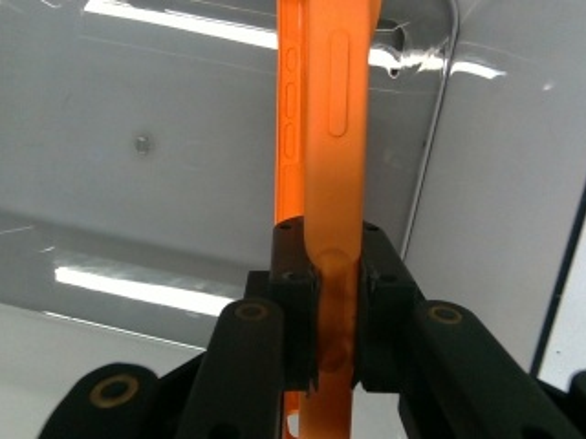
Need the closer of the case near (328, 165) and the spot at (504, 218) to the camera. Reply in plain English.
Comparing the case near (328, 165) with the spot at (504, 218), the nearer to the camera is the case near (328, 165).
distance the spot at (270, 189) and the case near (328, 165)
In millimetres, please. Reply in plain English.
Between the spot at (270, 189) and the case near (328, 165), the distance is 89 mm.
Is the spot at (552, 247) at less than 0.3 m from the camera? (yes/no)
Yes.
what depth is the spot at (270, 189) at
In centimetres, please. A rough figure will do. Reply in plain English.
The spot at (270, 189) lies at roughly 16 cm from the camera.
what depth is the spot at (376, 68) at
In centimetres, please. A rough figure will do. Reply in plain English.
Measured from the camera, the spot at (376, 68) is 15 cm away.
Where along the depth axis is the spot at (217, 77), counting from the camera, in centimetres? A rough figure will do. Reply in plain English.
The spot at (217, 77) lies at roughly 16 cm from the camera.
